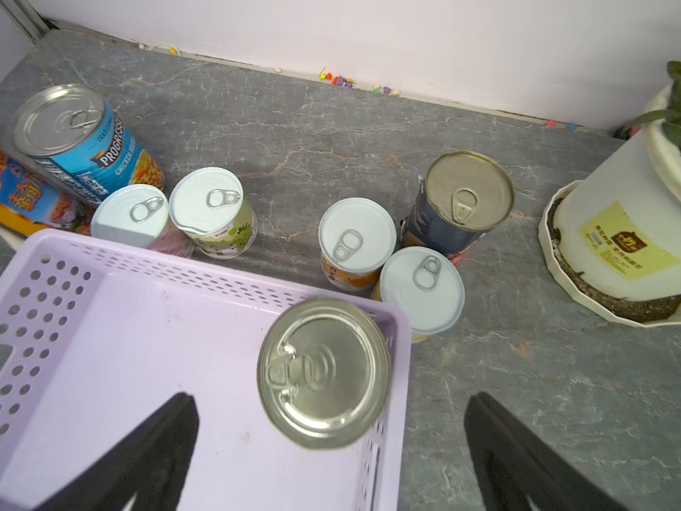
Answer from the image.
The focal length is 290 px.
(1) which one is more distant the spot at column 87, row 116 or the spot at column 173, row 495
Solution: Looks like the spot at column 87, row 116.
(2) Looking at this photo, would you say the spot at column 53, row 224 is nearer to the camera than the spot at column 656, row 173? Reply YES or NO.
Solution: NO
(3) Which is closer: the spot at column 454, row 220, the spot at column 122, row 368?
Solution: The spot at column 454, row 220 is closest.
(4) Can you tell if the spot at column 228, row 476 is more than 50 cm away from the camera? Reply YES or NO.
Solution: NO
